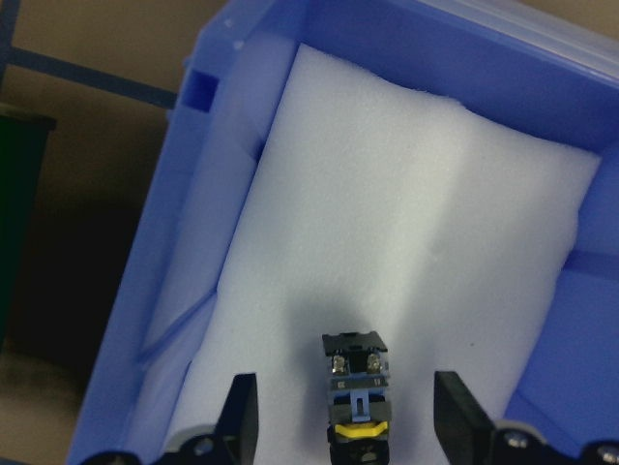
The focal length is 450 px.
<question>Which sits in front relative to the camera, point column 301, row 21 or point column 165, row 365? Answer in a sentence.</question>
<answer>Between point column 165, row 365 and point column 301, row 21, the nearer to the camera turns out to be point column 165, row 365.</answer>
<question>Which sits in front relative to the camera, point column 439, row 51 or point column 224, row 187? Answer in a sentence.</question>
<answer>Between point column 224, row 187 and point column 439, row 51, the nearer to the camera turns out to be point column 224, row 187.</answer>
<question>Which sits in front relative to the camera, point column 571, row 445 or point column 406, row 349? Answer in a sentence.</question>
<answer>Between point column 406, row 349 and point column 571, row 445, the nearer to the camera turns out to be point column 571, row 445.</answer>
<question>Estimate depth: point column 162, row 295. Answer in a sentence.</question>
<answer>Relative to the camera, point column 162, row 295 sits at a depth of 5.2 in.</answer>
